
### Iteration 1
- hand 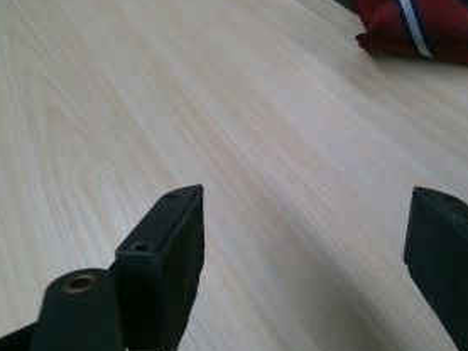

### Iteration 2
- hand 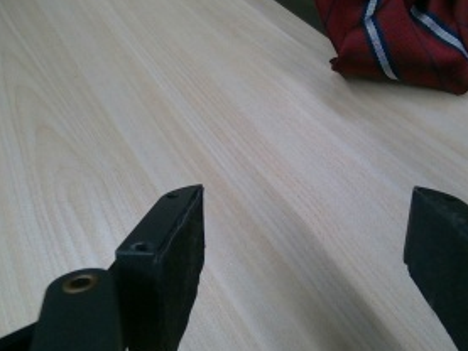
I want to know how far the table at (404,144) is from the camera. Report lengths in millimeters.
161 mm

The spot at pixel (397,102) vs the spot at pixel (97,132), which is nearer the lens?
The spot at pixel (397,102)

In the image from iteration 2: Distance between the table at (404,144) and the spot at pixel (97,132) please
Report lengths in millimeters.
161 mm

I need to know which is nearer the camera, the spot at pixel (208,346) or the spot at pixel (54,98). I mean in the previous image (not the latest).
The spot at pixel (208,346)

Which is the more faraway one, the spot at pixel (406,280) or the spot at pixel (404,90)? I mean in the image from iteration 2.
The spot at pixel (404,90)

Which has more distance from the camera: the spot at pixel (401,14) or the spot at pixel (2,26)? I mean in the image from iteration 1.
The spot at pixel (2,26)

